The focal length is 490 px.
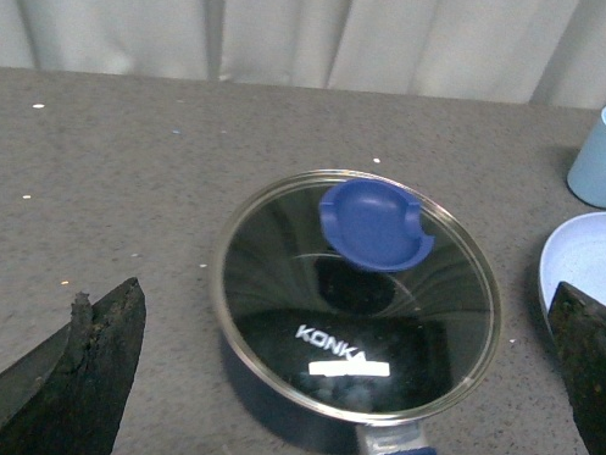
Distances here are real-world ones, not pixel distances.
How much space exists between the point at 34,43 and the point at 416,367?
1.644 ft

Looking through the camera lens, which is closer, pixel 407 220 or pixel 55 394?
pixel 55 394

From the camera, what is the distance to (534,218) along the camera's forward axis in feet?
1.549

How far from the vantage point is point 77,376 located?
75 mm

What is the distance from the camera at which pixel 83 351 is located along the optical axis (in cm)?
7.6

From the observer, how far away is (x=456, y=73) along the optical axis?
0.567 metres

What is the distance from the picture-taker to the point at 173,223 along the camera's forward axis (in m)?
0.400

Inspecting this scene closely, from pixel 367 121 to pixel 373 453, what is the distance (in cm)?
37.8

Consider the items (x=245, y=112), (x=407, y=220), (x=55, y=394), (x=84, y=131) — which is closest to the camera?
(x=55, y=394)

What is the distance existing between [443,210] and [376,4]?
0.264 m

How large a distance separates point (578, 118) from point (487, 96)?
12.3cm

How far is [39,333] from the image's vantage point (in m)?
0.321

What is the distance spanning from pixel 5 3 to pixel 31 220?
234 millimetres

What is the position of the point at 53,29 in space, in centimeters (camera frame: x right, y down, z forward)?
(-25.9, -20.5, 49.1)

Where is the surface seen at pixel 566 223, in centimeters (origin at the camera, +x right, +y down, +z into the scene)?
(22.9, -0.3, 42.3)

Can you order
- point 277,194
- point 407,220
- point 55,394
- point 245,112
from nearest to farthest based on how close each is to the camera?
point 55,394, point 407,220, point 277,194, point 245,112

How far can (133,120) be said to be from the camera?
18.86 inches

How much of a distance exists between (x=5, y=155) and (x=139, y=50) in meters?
0.174

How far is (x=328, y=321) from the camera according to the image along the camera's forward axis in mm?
255

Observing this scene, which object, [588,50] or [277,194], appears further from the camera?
[588,50]

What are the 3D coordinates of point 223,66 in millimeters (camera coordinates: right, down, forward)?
(-87, -176, 526)

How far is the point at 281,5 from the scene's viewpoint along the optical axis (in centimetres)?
47.7
